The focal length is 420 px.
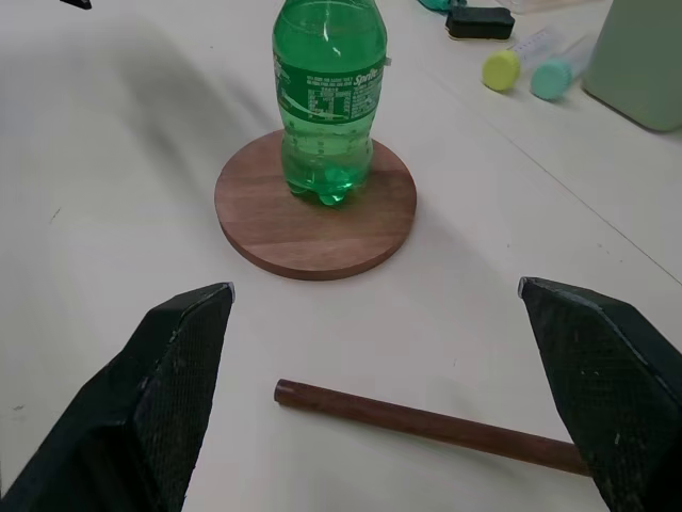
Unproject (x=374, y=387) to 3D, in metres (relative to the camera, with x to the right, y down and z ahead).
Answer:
(0.021, 0.071, 0.226)

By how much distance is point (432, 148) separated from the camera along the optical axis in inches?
13.57

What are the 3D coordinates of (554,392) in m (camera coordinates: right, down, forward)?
(0.046, 0.028, 0.087)

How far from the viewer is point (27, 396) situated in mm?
215

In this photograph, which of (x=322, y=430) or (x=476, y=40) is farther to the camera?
(x=476, y=40)

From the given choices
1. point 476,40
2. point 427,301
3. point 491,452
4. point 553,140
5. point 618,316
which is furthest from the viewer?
point 476,40

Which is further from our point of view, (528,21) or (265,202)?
(528,21)

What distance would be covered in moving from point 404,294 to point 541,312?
170mm

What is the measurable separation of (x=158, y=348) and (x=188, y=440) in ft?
0.061

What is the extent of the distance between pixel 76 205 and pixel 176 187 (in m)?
0.068

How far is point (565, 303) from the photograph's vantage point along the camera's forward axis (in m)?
0.084

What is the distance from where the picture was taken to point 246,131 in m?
0.344

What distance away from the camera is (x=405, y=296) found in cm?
26.2

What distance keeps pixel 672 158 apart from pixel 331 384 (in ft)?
1.174

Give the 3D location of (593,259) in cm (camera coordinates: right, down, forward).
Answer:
(17.8, 0.2, 28.8)

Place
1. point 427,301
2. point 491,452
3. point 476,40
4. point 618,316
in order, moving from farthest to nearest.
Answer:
point 476,40 → point 427,301 → point 491,452 → point 618,316

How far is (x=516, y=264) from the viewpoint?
0.920 ft

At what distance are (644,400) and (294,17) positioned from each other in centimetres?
21.3

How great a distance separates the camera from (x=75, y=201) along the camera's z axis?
0.293m

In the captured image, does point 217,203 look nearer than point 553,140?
Yes

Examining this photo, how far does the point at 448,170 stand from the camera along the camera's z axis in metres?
0.330

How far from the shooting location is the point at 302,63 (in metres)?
0.210

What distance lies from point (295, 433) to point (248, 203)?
0.152 metres
